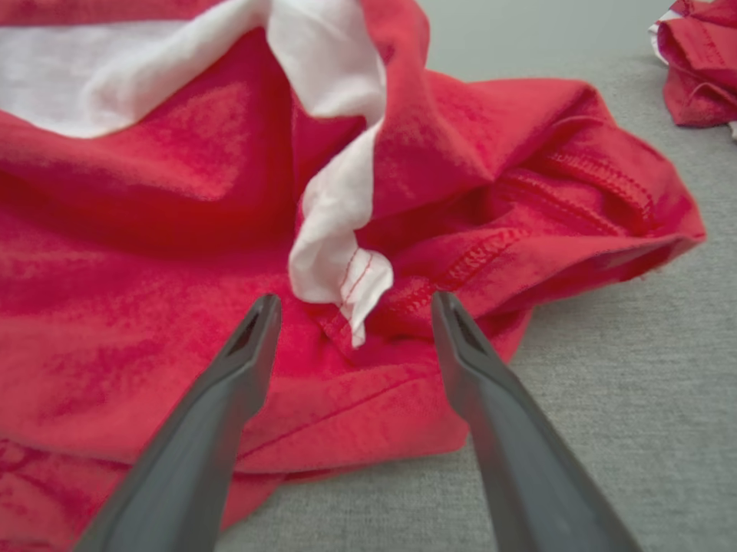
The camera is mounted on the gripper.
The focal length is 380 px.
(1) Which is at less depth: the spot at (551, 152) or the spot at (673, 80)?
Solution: The spot at (551, 152).
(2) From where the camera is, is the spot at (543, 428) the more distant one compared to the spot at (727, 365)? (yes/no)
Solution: No.
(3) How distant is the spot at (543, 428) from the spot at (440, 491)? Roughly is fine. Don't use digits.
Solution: Six centimetres.
